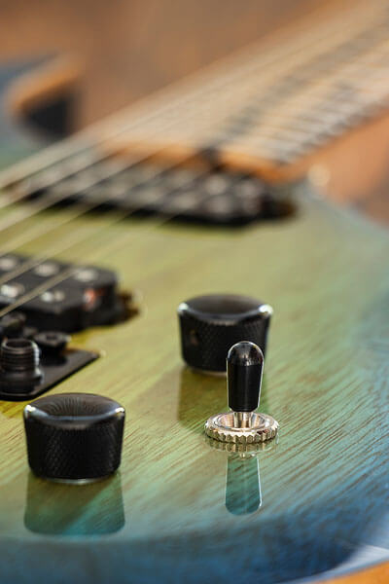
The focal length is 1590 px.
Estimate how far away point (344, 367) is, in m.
0.371
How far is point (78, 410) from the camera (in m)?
0.304
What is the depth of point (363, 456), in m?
0.318
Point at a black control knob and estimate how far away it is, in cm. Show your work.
Pixel: (74, 436)
Opposite edges: (26, 437), (122, 435)
Size in pixels = √((122 − 26)² + (437 − 435)²) = 96 px
Physical size ≈ 1.8 cm
Depth = focal length × physical size ÷ size in pixels = 1590 × 1.8 ÷ 96 = 29.8 cm
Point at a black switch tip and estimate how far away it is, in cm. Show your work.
Pixel: (244, 376)
Opposite edges: (243, 411), (245, 341)
Size in pixels = √((245 − 243)² + (411 − 341)²) = 70 px
Physical size ≈ 1.4 cm
Depth = focal length × physical size ÷ size in pixels = 1590 × 1.4 ÷ 70 = 31.8 cm
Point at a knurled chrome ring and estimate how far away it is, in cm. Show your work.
Pixel: (241, 434)
Opposite edges: (204, 427), (277, 429)
Size in pixels = √((277 − 204)² + (429 − 427)²) = 73 px
Physical size ≈ 1.5 cm
Depth = focal length × physical size ÷ size in pixels = 1590 × 1.5 ÷ 73 = 32.7 cm
